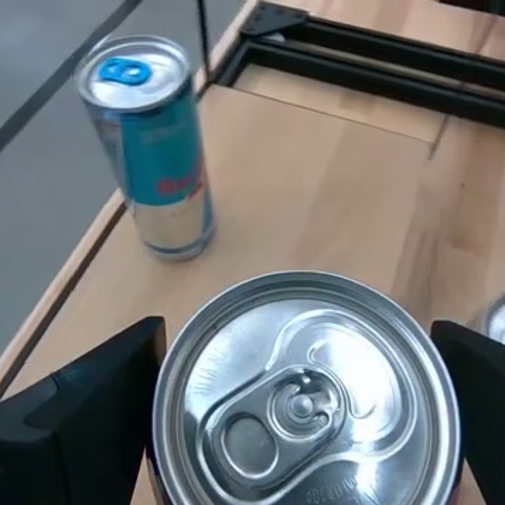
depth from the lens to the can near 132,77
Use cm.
20.9

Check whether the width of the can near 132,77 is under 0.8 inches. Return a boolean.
false

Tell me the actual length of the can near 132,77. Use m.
0.133

